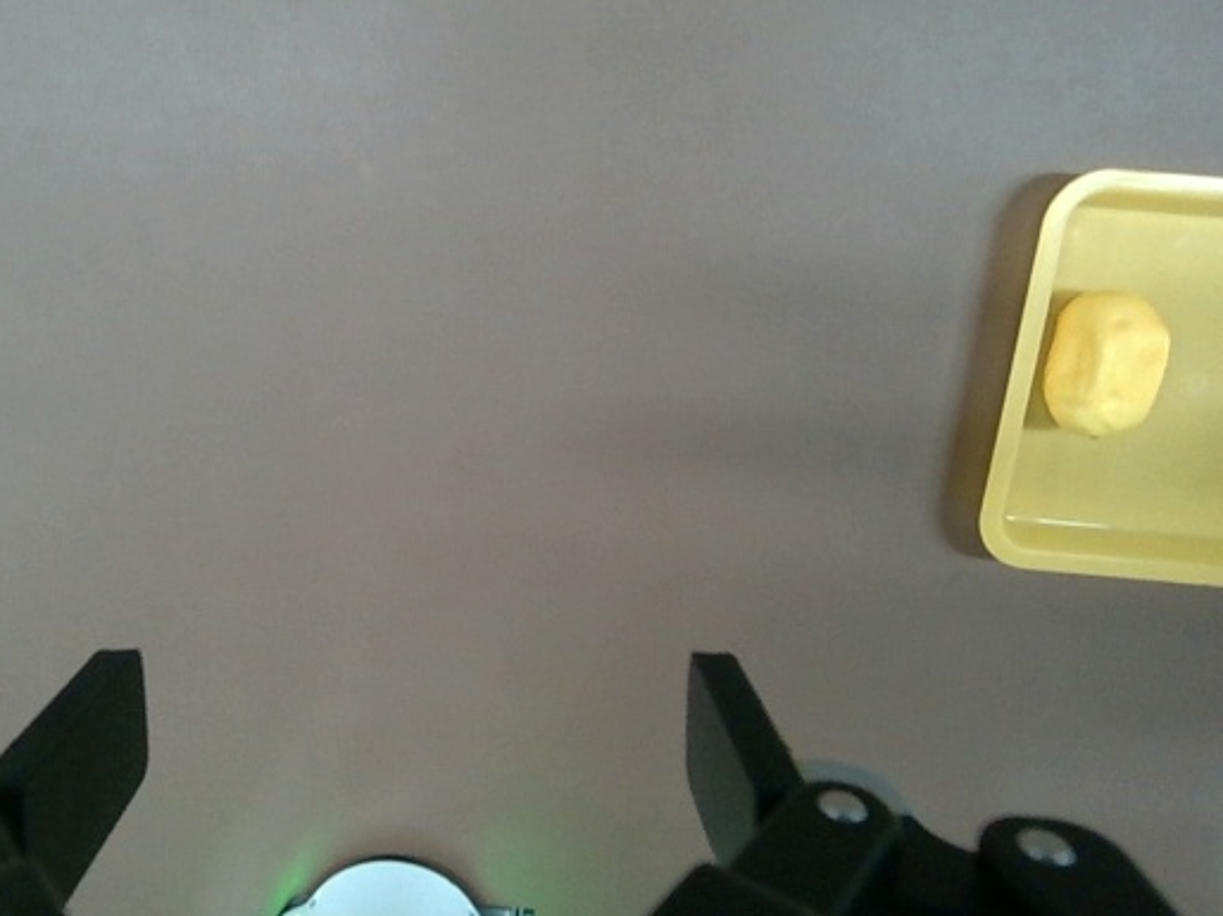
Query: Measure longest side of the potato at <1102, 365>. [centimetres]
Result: 8.9 cm
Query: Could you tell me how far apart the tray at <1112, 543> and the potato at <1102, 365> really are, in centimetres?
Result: 14.1 cm
